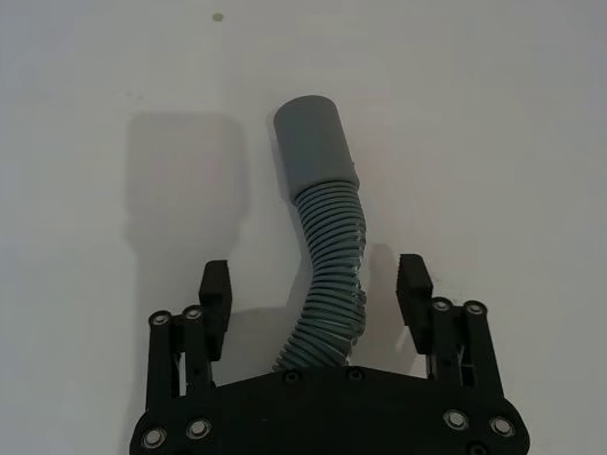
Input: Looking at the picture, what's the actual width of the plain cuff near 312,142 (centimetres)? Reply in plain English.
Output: Around 2.8 centimeters across.
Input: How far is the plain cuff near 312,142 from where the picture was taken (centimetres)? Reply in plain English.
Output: 18.2 centimeters, roughly.
